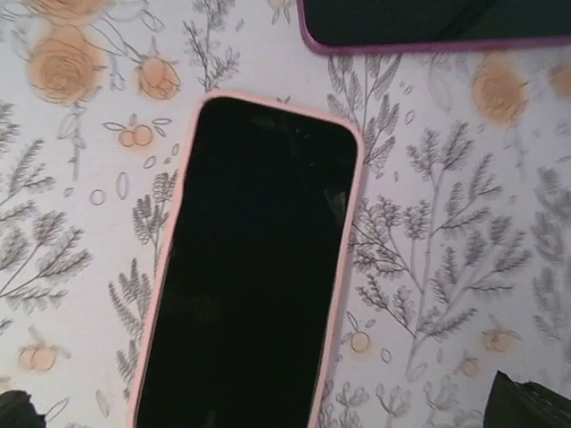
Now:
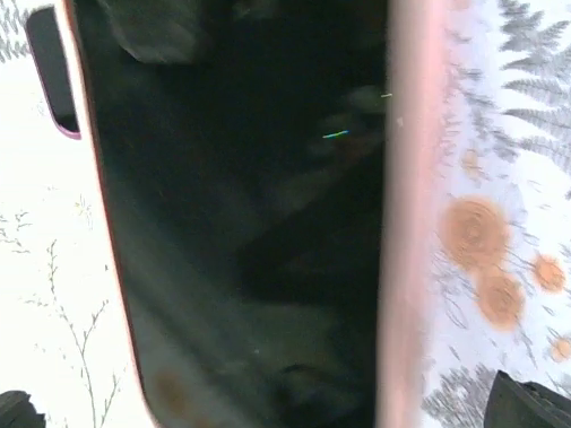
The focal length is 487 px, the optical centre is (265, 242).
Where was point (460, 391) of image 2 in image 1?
out of view
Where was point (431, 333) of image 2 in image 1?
out of view
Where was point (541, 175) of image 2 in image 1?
out of view
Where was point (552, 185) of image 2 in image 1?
out of view
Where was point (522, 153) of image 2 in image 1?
out of view
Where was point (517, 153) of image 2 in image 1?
out of view
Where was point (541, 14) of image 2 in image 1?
out of view
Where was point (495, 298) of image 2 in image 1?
out of view
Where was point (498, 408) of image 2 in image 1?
on the gripper
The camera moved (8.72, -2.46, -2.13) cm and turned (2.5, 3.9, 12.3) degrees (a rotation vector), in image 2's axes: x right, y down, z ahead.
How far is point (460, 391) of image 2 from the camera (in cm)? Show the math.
In image 1: out of view, so can't triangulate
Depth by eye ≈ 27.1 cm
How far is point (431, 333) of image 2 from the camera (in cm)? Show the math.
In image 1: out of view, so can't triangulate
Depth by eye ≈ 27.3 cm
